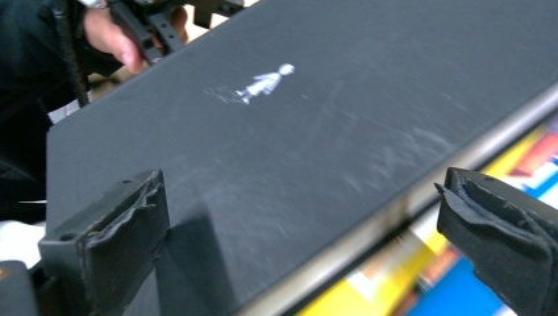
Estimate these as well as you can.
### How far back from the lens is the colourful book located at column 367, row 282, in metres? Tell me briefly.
I'd estimate 0.108 m.

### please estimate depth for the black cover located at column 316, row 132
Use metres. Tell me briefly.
It's roughly 0.112 m from the lens.

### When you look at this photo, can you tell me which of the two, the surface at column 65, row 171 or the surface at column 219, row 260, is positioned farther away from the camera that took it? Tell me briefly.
The surface at column 65, row 171 is the farther one.

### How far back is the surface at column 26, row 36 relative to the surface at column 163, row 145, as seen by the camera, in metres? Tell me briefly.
Depth difference is 0.150 m.

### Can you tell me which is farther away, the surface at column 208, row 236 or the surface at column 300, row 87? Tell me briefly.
The surface at column 300, row 87 is further.

